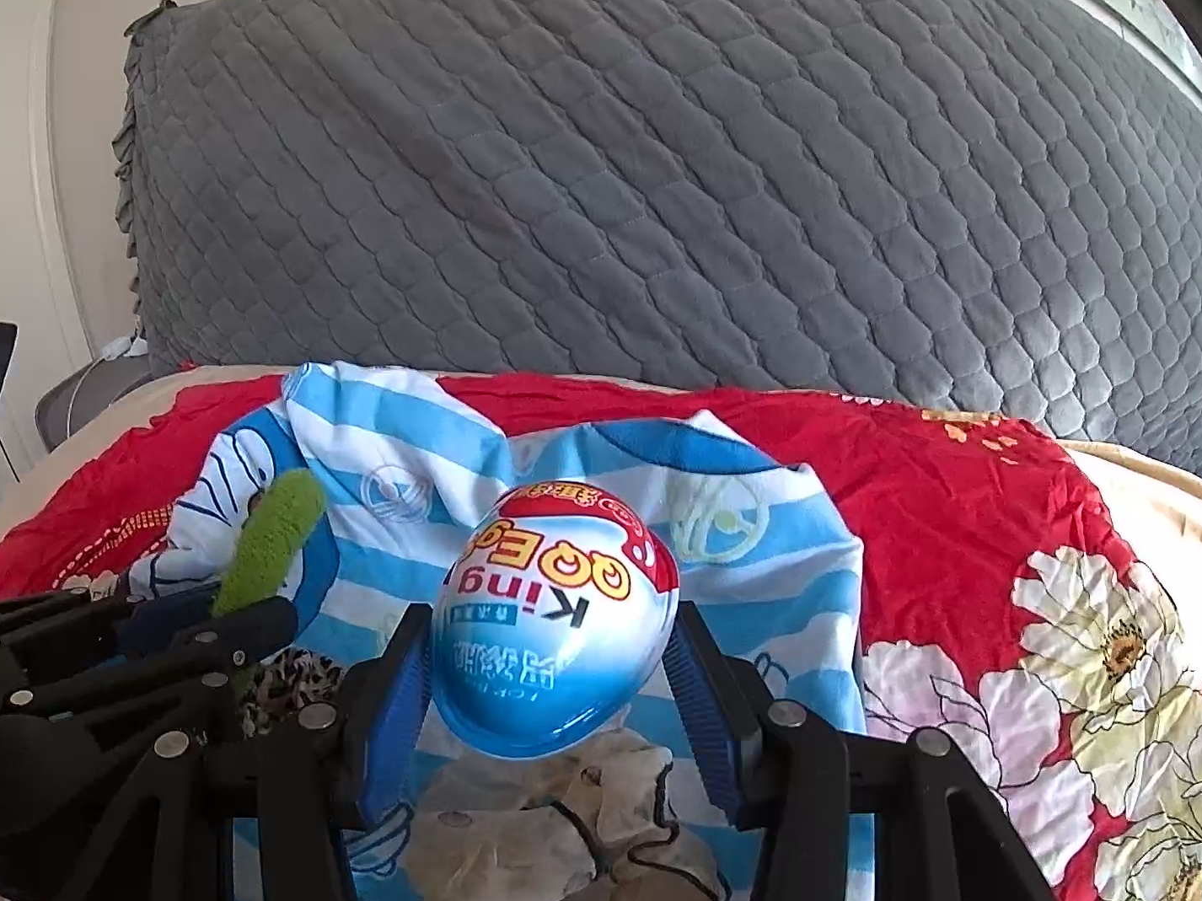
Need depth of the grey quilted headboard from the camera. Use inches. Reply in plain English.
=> Approximately 13.8 in.
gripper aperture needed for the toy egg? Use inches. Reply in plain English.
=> About 1.7 in across.
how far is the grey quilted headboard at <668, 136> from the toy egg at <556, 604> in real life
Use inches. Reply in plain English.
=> They're about 16.3 in apart.
